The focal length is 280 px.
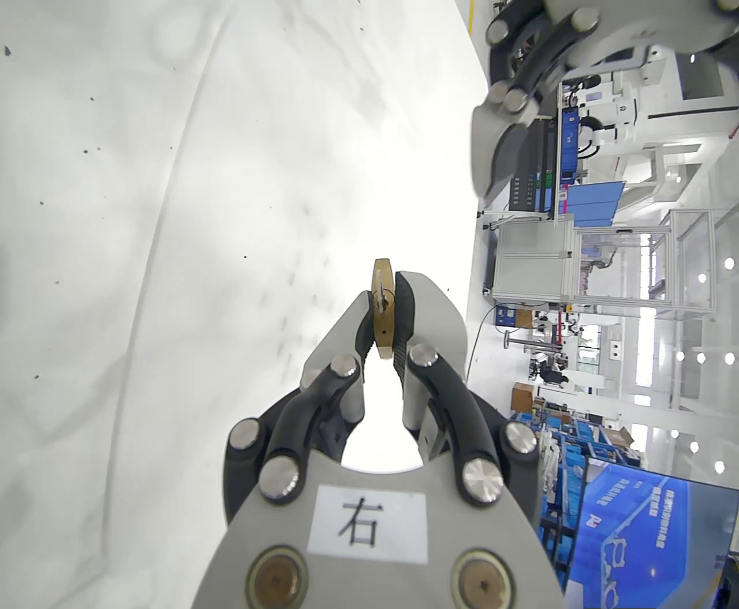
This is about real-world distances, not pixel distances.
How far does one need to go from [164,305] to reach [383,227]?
0.19 m

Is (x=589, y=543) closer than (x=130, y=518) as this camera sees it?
No

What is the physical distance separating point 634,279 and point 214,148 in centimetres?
370.5

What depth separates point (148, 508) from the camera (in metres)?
0.12

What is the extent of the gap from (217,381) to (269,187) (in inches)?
4.80

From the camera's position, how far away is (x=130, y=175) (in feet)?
0.38

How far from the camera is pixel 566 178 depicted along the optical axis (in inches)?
98.18

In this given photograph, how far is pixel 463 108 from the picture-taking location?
0.41 m

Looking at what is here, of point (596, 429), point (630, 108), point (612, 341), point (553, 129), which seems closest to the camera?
point (553, 129)

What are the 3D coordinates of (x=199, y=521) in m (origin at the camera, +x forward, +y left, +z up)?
(0.145, 0.101, -0.133)

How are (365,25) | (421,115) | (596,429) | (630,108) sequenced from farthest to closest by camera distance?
(596,429), (630,108), (421,115), (365,25)

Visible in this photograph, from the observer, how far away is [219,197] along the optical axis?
148 mm

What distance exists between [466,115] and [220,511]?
0.54 m

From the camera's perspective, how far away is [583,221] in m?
5.97

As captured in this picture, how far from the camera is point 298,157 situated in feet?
0.61

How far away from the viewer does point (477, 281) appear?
2850 millimetres

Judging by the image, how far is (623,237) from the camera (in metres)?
2.56

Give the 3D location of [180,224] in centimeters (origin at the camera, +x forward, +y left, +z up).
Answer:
(13.4, 9.8, 3.4)

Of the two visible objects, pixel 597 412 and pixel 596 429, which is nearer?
pixel 596 429

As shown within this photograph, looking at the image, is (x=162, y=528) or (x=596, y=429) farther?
(x=596, y=429)

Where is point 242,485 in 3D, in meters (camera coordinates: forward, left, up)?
(0.068, 0.034, -0.051)

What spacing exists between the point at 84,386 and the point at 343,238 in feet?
0.59

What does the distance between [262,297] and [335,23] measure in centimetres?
22.2
